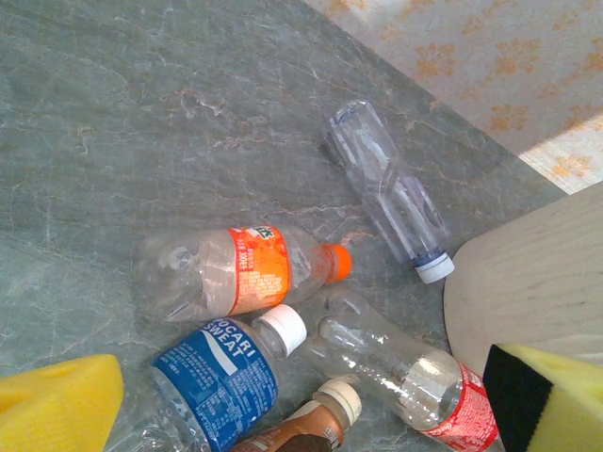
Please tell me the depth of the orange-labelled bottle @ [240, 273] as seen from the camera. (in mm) That's 223 millimeters.
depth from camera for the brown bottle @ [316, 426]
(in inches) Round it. It's about 9 inches away.
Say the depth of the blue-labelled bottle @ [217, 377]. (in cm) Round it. Close to 19 centimeters.
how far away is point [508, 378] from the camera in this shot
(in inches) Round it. That's 3 inches.
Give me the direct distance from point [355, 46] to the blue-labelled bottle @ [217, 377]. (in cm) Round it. approx 42 centimeters
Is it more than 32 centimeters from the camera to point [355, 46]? yes
